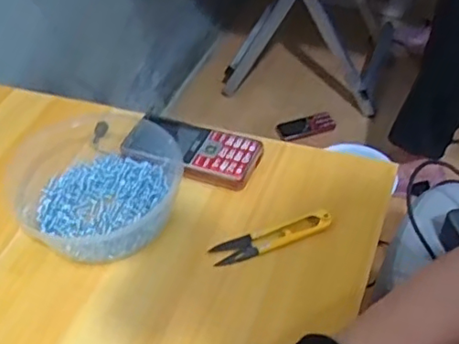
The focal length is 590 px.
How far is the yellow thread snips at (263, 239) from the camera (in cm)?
50.1
